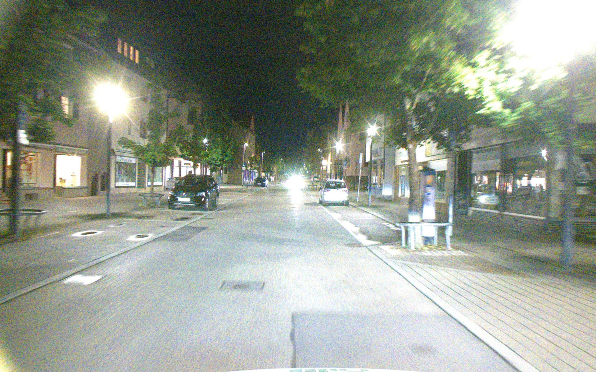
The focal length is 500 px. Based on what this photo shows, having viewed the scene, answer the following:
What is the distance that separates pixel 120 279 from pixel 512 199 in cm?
1539

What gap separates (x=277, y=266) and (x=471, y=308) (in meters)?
4.00

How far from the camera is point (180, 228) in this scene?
16.5 meters

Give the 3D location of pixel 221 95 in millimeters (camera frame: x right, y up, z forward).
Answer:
(-7855, 8069, 48342)

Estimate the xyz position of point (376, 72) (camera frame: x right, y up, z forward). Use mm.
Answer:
(1814, 2596, 12330)

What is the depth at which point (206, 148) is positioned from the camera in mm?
37768

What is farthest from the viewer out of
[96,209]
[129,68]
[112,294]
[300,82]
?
[129,68]

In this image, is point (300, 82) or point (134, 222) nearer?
point (300, 82)

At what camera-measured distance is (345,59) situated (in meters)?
12.0

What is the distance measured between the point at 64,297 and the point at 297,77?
8.76 meters

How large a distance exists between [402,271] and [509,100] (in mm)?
5216

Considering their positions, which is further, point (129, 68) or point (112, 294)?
point (129, 68)

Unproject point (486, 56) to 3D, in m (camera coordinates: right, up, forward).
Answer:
(4.26, 2.79, 11.61)

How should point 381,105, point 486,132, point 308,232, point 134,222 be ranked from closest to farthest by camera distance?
point 381,105, point 308,232, point 134,222, point 486,132

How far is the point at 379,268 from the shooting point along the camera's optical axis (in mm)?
9273

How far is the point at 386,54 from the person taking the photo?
933 centimetres

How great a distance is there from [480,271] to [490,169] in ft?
37.4

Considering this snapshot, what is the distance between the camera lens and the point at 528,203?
1816 centimetres

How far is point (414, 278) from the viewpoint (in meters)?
8.12

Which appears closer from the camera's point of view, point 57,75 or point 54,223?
point 57,75

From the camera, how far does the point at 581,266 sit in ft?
28.8

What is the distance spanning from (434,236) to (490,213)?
17.4ft

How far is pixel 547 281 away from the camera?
24.7 feet
